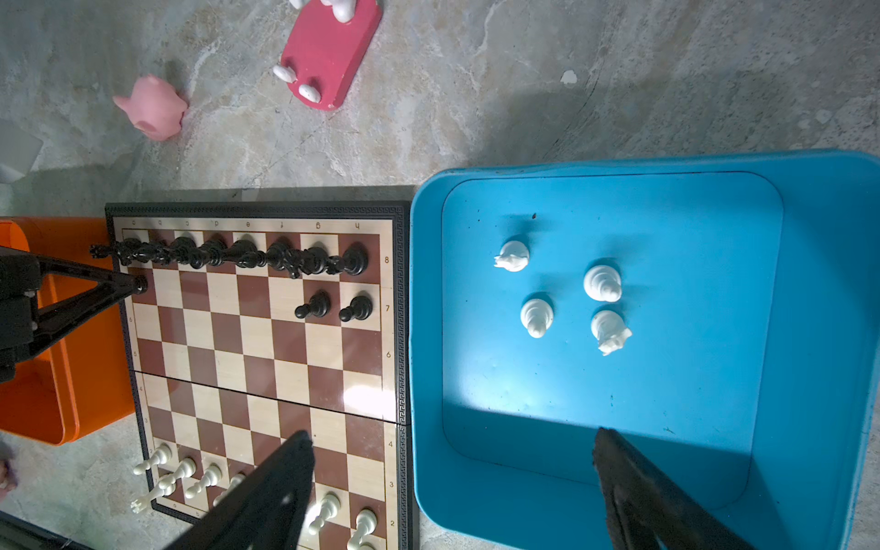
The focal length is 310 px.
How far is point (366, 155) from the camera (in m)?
0.216
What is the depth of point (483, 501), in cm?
18.8
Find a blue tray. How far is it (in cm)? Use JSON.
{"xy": [738, 384], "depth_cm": 17.2}
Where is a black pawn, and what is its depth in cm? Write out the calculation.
Pixel: (319, 302)
Edge pixels: (301, 318), (329, 297)
Span in the image = sqrt((329 - 301)**2 + (318 - 297)**2) = 35 px
Real span ~ 2.3 cm
Distance from the camera = focal length * real span / span in the image = 310 * 2.3 / 35 = 20.4 cm
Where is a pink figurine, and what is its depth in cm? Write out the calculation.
Pixel: (154, 107)
Edge pixels: (133, 124), (174, 90)
Span in the image = sqrt((174 - 133)**2 + (124 - 90)**2) = 53 px
Real span ~ 3.9 cm
Distance from the camera = focal length * real span / span in the image = 310 * 3.9 / 53 = 22.8 cm
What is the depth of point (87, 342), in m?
0.267
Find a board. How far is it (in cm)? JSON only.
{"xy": [243, 373], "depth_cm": 25.3}
